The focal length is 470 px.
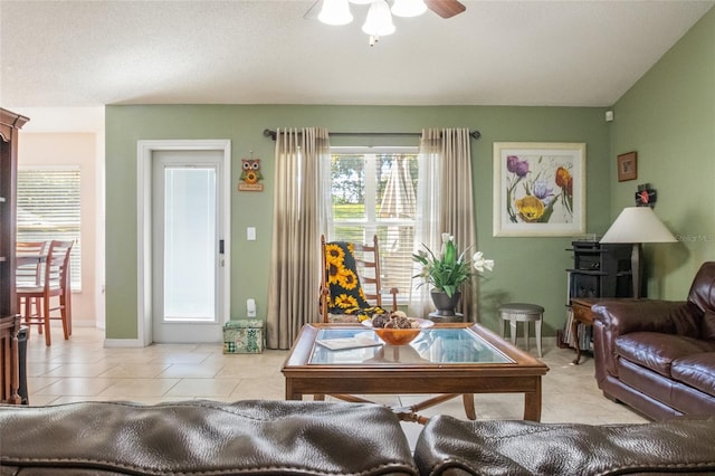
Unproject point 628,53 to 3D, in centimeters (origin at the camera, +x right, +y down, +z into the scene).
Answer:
(232, -158, 406)

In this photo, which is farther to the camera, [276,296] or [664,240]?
[276,296]

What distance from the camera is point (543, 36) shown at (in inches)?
151

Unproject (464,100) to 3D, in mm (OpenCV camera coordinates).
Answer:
(1064, -1375, 4727)

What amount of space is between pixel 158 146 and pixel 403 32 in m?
2.68

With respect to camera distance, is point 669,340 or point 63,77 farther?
point 63,77

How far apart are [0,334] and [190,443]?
288 centimetres

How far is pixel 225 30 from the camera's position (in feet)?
12.2

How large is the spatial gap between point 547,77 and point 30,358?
5.40 metres

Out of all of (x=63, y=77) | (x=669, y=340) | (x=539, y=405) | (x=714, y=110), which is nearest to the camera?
(x=539, y=405)

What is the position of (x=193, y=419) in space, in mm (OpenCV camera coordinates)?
(-184, 204, 533)

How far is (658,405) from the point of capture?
8.87ft

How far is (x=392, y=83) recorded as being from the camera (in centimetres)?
441

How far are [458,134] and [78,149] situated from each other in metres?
4.60

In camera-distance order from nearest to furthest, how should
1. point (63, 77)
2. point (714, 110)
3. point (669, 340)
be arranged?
point (669, 340) → point (714, 110) → point (63, 77)

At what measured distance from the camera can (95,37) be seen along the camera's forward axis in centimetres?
368

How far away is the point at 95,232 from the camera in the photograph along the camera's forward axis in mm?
5836

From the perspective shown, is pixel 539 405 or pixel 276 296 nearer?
pixel 539 405

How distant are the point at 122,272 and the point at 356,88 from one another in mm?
2947

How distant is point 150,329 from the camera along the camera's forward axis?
4902 mm

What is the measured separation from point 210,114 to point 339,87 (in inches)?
52.8

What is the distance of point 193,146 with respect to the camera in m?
4.79

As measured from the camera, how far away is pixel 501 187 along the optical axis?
15.8ft
